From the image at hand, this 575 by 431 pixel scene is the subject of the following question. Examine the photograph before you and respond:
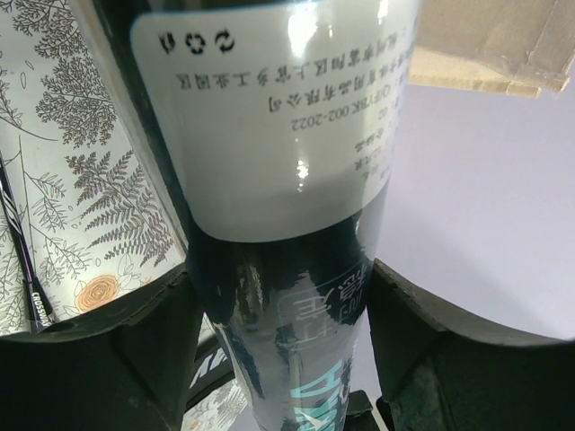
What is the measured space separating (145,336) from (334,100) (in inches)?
2.65

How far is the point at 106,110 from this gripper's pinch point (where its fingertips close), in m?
0.197

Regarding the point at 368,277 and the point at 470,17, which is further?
the point at 470,17

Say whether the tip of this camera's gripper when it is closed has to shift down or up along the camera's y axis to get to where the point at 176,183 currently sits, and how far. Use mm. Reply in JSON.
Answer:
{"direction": "up", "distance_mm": 27}

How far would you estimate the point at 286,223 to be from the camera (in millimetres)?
79

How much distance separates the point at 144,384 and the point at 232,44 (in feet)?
0.247

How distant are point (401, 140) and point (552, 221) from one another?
31.5 cm

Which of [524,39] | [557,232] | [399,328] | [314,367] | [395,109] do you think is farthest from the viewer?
[557,232]

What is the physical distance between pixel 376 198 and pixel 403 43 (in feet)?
0.124

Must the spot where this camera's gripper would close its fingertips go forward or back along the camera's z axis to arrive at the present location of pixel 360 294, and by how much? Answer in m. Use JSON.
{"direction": "back", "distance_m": 0.035}

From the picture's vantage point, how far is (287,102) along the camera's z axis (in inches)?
2.39

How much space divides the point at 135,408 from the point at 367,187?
0.073m

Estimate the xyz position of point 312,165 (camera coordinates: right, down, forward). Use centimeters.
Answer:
(0.5, -1.1, 7.1)

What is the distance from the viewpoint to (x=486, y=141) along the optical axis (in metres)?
0.623

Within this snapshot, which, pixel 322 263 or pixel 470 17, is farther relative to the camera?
pixel 470 17

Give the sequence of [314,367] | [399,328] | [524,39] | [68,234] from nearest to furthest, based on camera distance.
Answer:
1. [399,328]
2. [314,367]
3. [524,39]
4. [68,234]

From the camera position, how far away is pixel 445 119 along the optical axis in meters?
0.645

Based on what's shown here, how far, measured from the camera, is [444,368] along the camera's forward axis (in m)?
0.070

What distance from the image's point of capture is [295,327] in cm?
10.6

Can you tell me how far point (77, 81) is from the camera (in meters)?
0.232

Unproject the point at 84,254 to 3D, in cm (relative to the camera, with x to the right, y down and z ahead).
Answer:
(-17.2, 3.0, 29.3)

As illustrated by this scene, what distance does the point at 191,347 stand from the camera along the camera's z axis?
120 mm

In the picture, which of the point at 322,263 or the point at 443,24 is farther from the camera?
the point at 443,24

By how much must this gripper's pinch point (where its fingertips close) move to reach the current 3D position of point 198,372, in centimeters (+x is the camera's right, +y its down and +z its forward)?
(-14.1, 22.2, 39.8)

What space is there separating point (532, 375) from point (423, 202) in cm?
79.1

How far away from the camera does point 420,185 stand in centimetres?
76.4

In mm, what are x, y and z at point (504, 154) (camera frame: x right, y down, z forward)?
(384, -114, 619)
